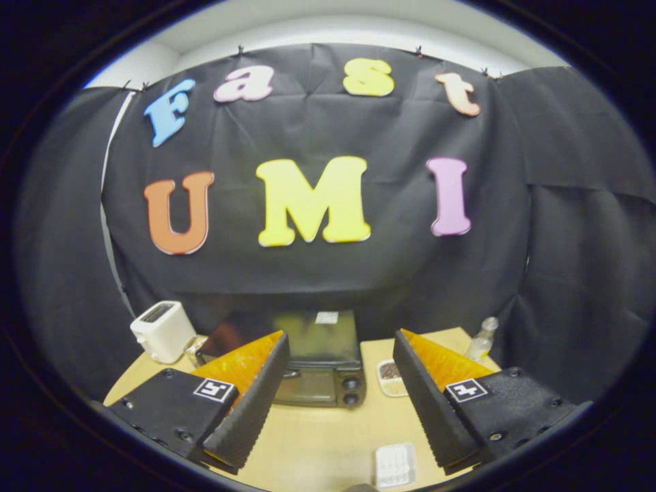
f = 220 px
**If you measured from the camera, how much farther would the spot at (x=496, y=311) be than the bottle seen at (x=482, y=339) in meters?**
Roughly 0.30 metres

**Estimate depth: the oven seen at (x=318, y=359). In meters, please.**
Roughly 0.34 metres

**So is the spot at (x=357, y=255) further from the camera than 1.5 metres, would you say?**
Nope

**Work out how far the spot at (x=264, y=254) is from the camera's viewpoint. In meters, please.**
Roughly 0.68 metres

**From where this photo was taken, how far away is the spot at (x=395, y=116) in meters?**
Roughly 0.61 metres

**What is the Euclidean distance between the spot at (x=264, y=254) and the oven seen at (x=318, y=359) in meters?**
Roughly 0.43 metres

